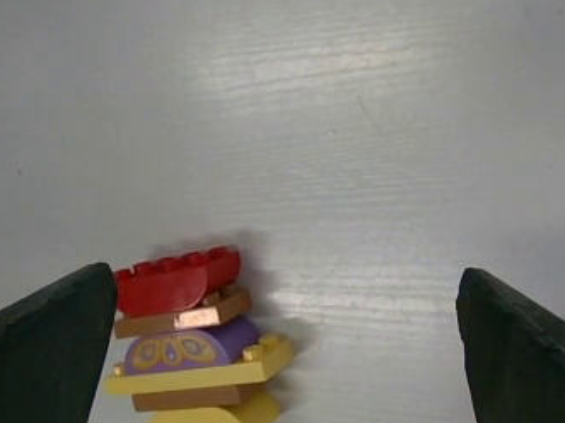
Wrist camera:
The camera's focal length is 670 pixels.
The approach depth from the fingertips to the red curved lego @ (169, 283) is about 8.9 centimeters.
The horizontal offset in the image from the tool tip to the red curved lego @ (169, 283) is 6.0 centimeters to the left.
